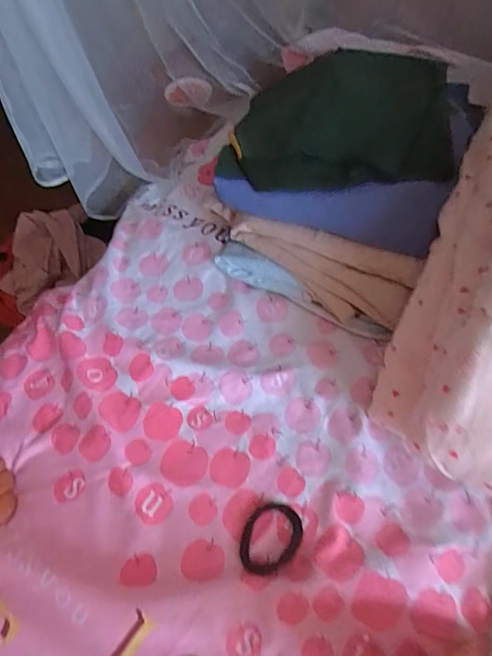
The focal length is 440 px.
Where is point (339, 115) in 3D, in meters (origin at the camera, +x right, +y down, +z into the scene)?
(0.113, -0.257, 0.537)

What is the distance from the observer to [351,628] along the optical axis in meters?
0.376

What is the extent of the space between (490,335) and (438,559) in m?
0.207

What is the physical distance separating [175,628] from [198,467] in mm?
138

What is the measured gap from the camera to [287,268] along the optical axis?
1.738ft

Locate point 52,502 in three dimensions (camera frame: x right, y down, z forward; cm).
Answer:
(-19.7, 17.8, 45.3)

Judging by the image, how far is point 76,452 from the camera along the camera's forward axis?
472 mm

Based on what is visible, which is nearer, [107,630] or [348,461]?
[107,630]

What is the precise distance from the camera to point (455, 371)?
1.150ft

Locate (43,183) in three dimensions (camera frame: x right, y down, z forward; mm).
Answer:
(-326, -234, 717)

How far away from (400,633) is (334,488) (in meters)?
0.126

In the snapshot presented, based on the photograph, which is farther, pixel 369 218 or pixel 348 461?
pixel 369 218

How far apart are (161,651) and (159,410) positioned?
0.719 ft

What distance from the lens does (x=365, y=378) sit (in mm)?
490

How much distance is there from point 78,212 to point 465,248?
130.8 cm

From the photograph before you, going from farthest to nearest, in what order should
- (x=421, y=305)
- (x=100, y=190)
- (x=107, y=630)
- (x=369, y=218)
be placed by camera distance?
(x=100, y=190) → (x=369, y=218) → (x=421, y=305) → (x=107, y=630)

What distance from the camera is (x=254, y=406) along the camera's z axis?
19.35 inches

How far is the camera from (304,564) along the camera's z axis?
0.397 metres

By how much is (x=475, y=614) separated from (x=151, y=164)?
0.711m

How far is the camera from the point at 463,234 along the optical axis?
1.425 feet

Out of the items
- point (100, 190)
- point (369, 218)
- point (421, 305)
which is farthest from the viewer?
point (100, 190)

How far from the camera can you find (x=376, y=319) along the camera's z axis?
50.7 centimetres

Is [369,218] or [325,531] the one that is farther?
[369,218]
